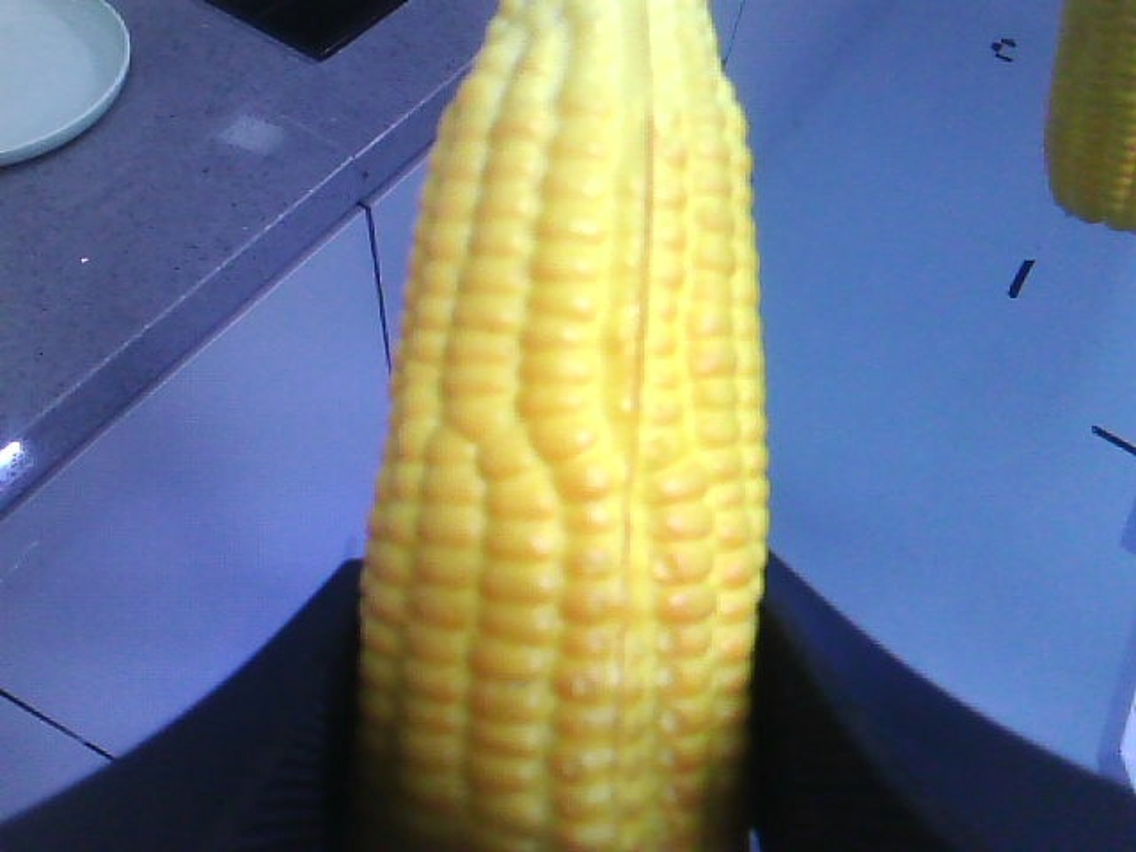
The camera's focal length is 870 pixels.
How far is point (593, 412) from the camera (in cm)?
8.6
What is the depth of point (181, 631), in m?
0.73
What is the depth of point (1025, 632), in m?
1.16
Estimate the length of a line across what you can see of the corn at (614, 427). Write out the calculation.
Physical span ≈ 4.2 cm
Edges: (392, 419), (764, 434)
Span in the image = √((764 − 392)² + (434 − 419)²) = 372 px
